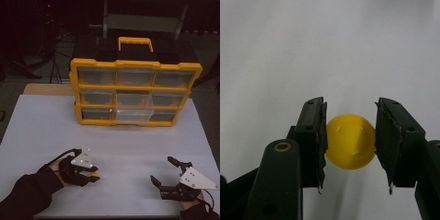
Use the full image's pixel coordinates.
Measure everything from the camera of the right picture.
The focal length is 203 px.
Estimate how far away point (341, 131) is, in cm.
9.1
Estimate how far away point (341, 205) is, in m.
0.13
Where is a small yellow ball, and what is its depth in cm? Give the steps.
Position in the image: (350, 140)
Endpoints: (350, 114), (350, 169)
Apparent span = 169 − 114 = 55 px
Physical span ≈ 2.5 cm
Depth = focal length × physical span / apparent span = 203 × 2.5 / 55 = 9.2 cm
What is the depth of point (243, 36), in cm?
18.7
